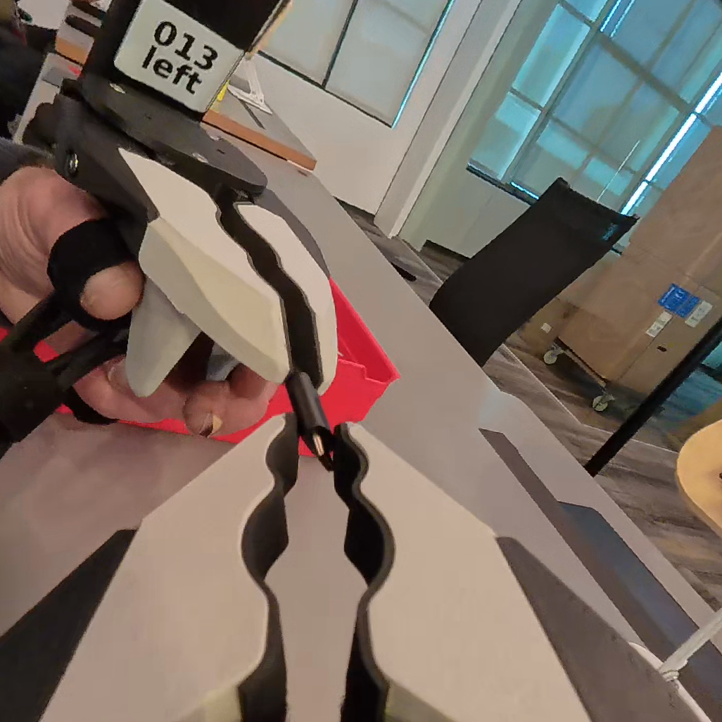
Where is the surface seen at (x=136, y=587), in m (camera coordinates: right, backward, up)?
(-0.033, -0.076, -0.033)

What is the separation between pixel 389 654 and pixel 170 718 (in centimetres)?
2.8

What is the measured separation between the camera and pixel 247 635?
0.228 ft

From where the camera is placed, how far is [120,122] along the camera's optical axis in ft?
0.658

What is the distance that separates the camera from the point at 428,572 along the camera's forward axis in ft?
0.272

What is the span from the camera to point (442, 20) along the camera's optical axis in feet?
17.284

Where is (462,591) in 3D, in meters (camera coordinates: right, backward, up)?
(0.015, -0.080, -0.034)

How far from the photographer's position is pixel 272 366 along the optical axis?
152mm

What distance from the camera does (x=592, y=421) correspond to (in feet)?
12.265

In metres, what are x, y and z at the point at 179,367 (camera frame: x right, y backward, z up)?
(-0.072, -0.223, -0.004)

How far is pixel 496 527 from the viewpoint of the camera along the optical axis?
1.809ft

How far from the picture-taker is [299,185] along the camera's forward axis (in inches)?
64.29

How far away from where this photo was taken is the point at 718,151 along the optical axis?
3.802 metres

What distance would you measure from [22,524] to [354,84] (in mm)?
5459
